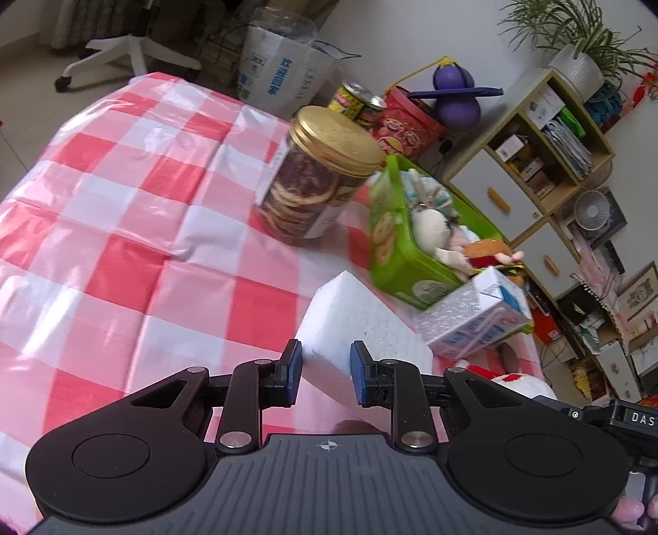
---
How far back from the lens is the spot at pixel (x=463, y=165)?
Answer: Around 96.2cm.
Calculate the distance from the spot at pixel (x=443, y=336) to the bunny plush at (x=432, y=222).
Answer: Around 11.2cm.
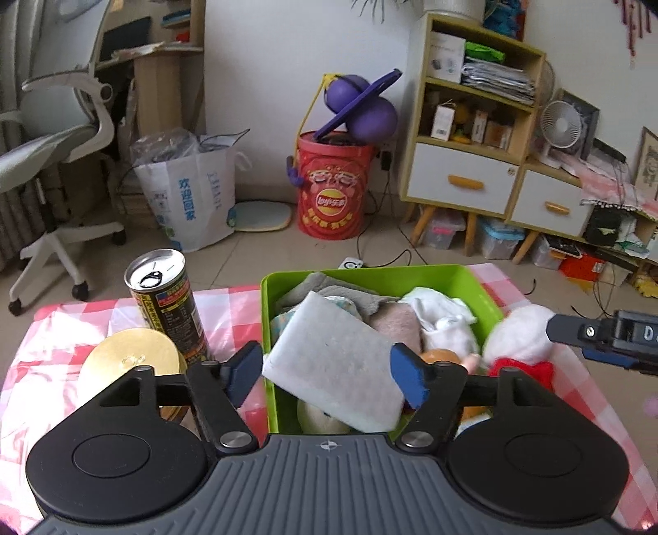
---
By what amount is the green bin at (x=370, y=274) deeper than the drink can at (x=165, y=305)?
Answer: Around 13.1cm.
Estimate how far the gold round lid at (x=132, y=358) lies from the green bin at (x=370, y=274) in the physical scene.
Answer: Around 25.5cm.
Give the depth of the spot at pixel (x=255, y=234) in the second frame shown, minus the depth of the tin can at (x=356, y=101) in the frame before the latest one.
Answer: 83.0cm.
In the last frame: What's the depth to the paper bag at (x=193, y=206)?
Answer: Around 91.3cm.
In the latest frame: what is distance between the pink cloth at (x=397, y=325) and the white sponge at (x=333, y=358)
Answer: Around 9.8cm.
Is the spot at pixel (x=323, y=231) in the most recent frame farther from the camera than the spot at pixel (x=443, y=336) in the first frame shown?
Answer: Yes.
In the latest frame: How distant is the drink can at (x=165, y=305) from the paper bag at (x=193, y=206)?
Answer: Around 80.8cm.
